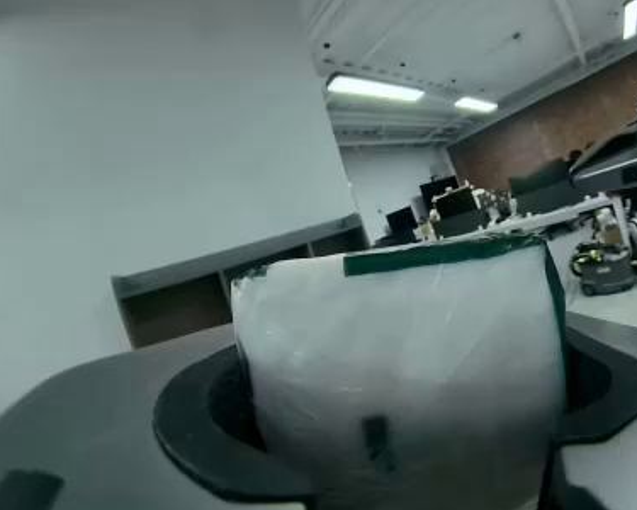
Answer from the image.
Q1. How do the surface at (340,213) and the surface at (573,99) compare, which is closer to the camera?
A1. That would be the surface at (340,213).

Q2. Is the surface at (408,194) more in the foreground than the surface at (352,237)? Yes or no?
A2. No.

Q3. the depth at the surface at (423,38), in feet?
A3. Somewhere near 6.3 feet.

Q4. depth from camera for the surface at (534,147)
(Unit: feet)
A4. About 12.2 feet.

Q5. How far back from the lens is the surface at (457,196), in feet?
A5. Estimated at 9.5 feet.

